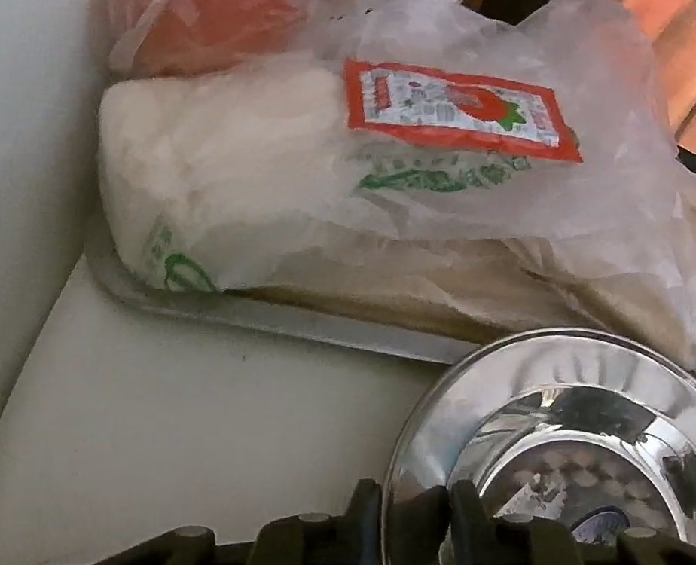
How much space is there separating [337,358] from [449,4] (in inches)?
5.57

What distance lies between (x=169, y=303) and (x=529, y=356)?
0.124 meters

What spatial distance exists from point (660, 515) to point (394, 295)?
129 mm

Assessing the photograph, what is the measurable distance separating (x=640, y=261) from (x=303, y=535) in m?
0.159

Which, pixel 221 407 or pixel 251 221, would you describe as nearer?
pixel 251 221

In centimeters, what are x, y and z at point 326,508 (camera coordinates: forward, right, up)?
(16.5, -0.8, -7.0)

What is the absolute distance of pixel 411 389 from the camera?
19.8 centimetres

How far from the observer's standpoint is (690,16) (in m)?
0.462

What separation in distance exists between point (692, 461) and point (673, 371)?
3.6cm

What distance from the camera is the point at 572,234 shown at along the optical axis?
182mm

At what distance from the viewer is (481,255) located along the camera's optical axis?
194 millimetres

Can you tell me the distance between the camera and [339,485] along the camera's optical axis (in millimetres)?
171

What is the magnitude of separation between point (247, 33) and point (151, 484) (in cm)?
14.1

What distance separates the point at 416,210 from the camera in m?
0.154

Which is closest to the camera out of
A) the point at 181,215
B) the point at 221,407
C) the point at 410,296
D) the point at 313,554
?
the point at 313,554

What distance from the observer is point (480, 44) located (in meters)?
0.201

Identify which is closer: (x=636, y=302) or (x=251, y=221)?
(x=251, y=221)

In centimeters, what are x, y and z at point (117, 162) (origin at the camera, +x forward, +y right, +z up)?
(16.0, -7.0, 3.8)

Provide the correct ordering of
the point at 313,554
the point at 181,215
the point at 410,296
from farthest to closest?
the point at 410,296, the point at 181,215, the point at 313,554

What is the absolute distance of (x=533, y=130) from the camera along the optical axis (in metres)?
0.185

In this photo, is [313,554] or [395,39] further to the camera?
[395,39]

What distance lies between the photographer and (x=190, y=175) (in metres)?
0.154

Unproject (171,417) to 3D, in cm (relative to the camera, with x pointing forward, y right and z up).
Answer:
(17.3, -5.8, -4.2)
